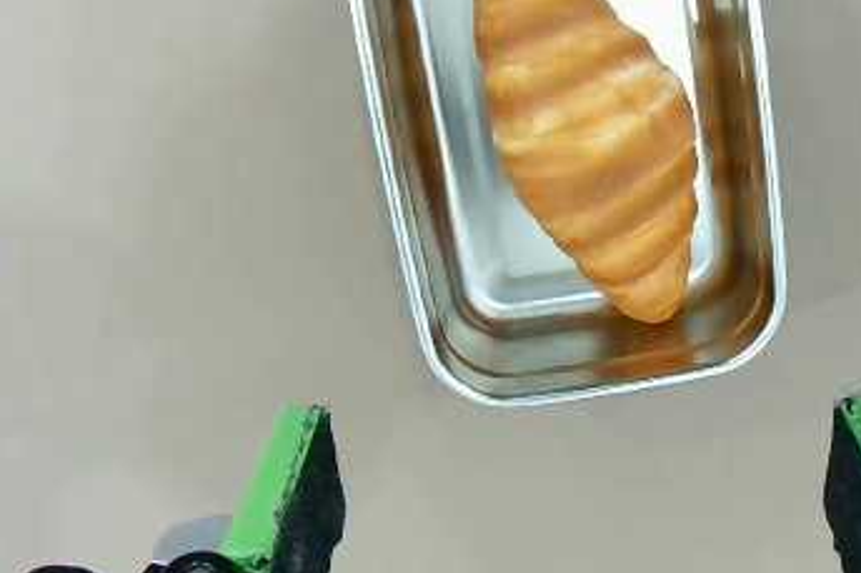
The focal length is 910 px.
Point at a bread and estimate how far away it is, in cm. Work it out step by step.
Position in the image: (594, 133)
Opposite edges: (514, 189), (663, 67)
Size in pixels = sqrt((663 - 514)^2 + (189 - 67)^2) = 193 px
Real size ≈ 6.6 cm
Distance from the camera = focal length * real size / size in pixels = 910 * 6.6 / 193 = 31.1 cm
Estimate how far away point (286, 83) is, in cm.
33.6
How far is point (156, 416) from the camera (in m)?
0.373
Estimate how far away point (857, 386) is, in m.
0.373
